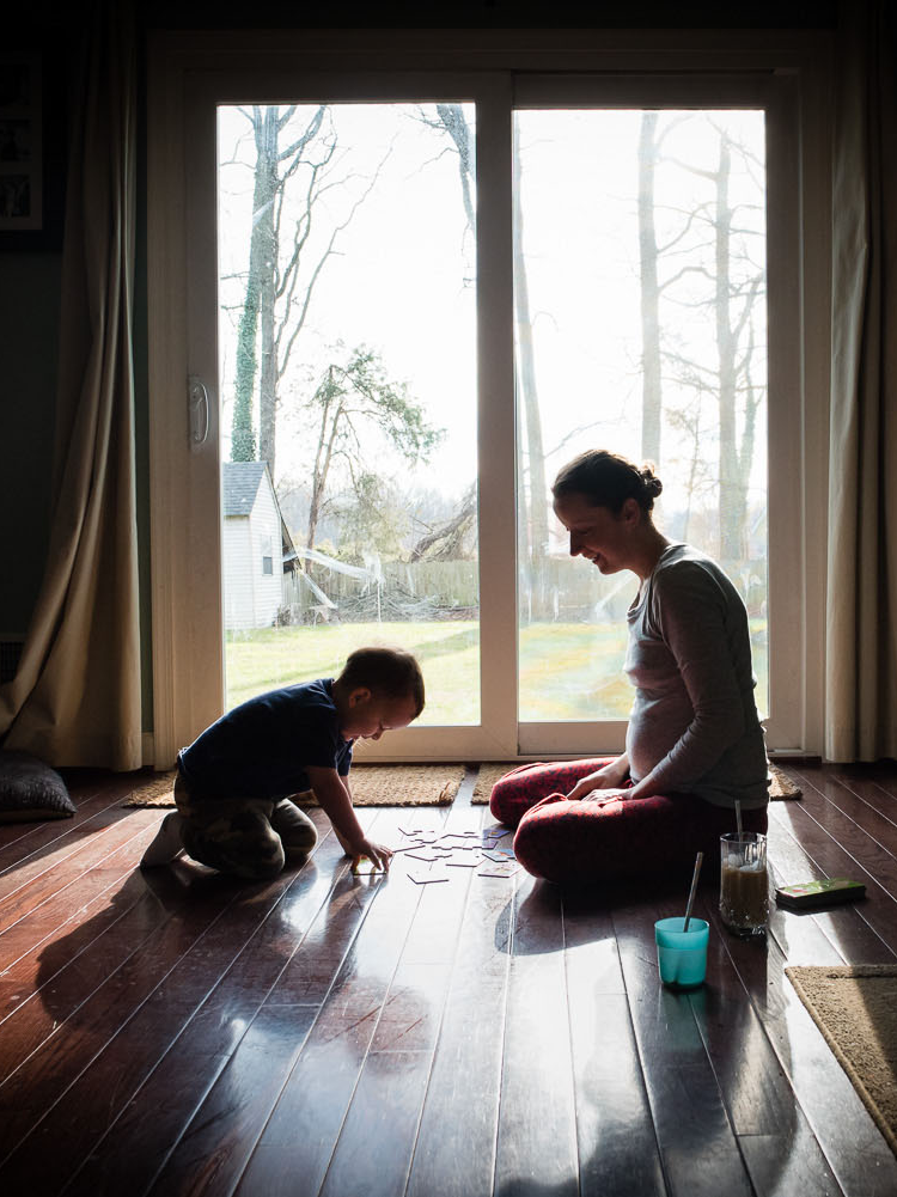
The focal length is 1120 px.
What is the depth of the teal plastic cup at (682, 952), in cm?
171.7
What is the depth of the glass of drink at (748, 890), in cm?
194.1
